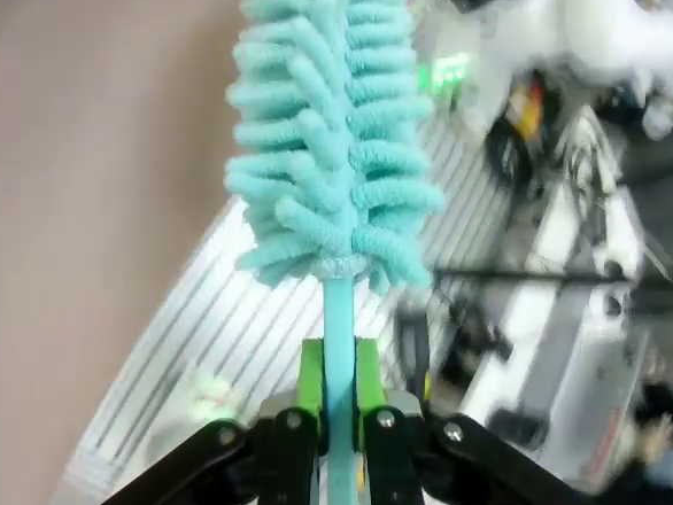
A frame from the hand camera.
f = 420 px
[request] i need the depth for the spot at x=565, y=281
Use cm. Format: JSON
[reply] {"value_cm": 40.8}
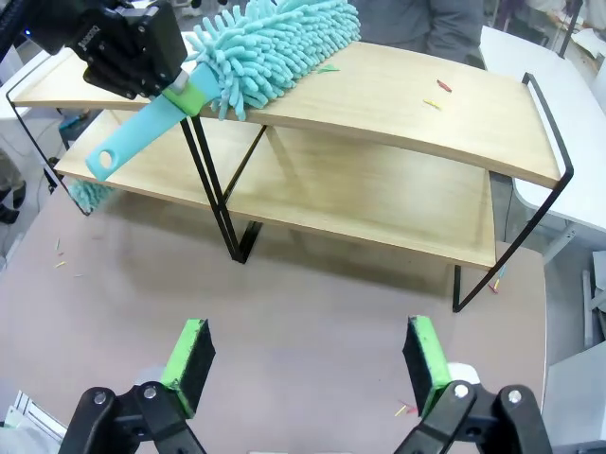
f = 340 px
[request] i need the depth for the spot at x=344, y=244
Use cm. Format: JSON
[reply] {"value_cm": 63.4}
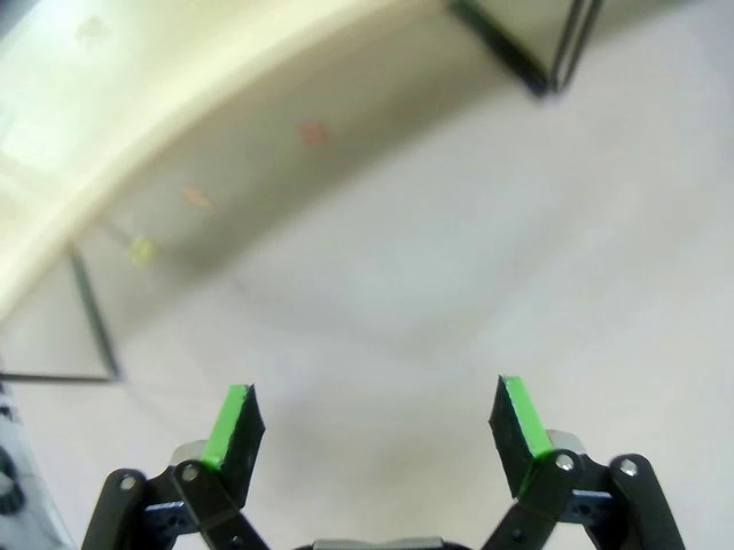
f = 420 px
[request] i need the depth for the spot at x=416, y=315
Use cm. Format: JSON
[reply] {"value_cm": 28.5}
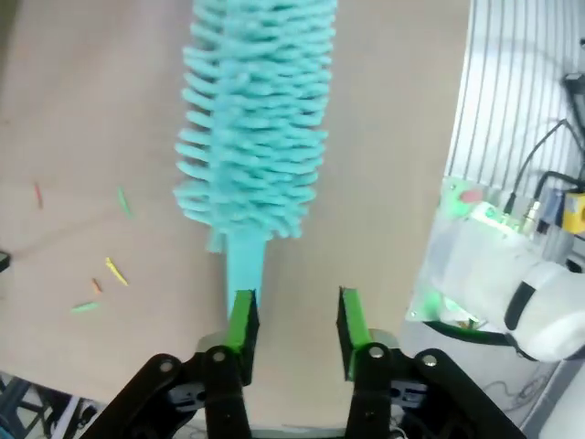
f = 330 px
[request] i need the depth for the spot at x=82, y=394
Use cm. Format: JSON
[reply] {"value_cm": 31.3}
